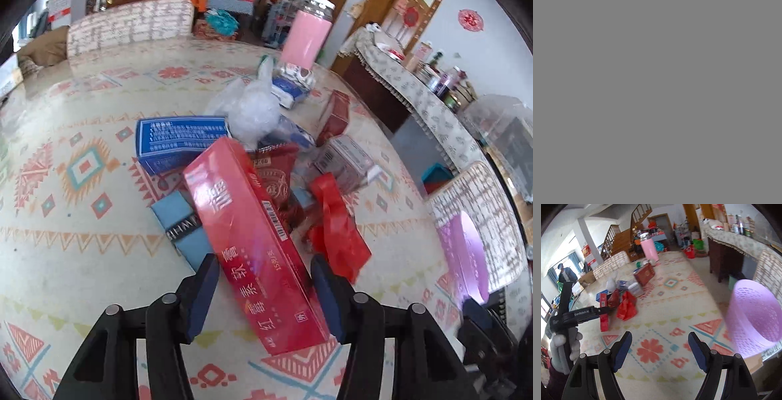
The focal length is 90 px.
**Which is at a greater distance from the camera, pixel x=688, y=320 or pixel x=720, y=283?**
pixel x=720, y=283

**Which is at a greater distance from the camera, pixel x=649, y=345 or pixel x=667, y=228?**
pixel x=667, y=228

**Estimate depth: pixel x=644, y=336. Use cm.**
19.3

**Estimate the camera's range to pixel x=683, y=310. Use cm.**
20.9

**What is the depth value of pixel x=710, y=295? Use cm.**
21.6

